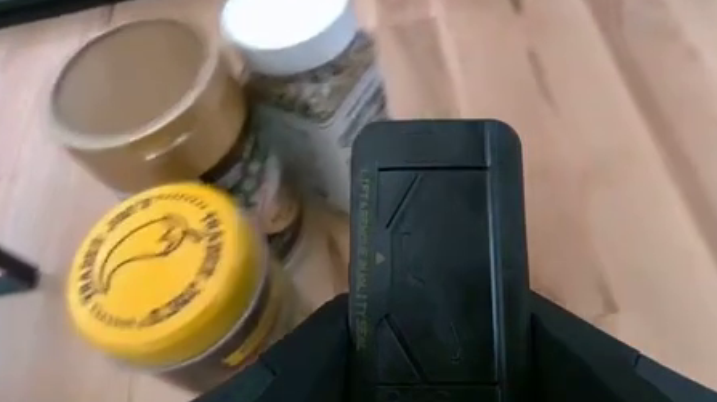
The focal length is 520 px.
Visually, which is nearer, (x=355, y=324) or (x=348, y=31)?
(x=355, y=324)

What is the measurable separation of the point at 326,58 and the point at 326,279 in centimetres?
10.5

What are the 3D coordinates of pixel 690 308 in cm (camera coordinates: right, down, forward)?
(13.4, 4.3, 19.9)

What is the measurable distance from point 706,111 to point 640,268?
9.7cm

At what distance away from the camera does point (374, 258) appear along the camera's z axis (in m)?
0.09

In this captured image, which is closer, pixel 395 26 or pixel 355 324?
pixel 355 324

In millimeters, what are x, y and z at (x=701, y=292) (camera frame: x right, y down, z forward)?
(141, 37, 202)

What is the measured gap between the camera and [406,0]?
33.9cm

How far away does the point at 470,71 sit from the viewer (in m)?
0.29

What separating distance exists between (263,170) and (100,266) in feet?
0.25

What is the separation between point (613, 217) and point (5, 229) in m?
0.32

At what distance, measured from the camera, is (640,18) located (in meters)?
0.29

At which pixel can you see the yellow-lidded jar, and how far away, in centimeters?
[167,277], 12.7 centimeters

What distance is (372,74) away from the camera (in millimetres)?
203

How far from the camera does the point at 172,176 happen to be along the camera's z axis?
0.17 m

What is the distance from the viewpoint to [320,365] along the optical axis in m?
0.07

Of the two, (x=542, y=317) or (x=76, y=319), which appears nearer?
(x=542, y=317)

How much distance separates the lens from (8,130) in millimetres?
345

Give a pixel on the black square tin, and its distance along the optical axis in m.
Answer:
(438, 274), 0.087 m
